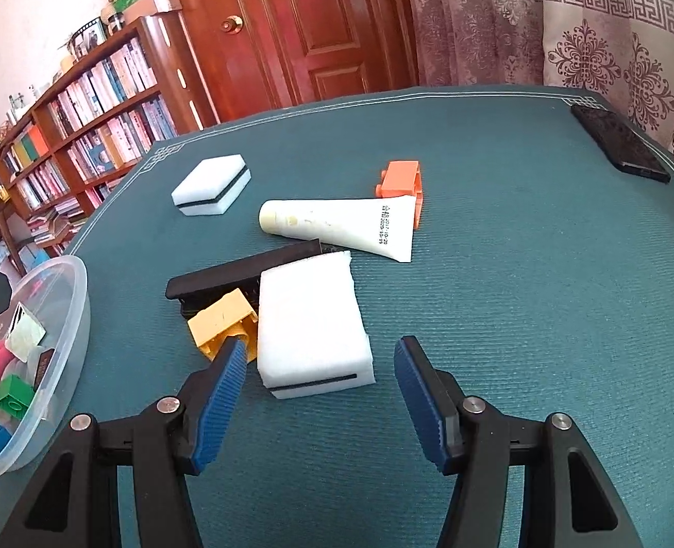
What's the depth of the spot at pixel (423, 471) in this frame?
10.4 cm.
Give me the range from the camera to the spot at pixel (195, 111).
94.2 cm.
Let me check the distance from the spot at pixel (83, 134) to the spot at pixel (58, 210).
61.7 cm.
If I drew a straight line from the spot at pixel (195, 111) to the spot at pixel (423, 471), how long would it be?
119.2 cm.
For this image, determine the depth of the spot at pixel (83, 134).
96.5 cm.
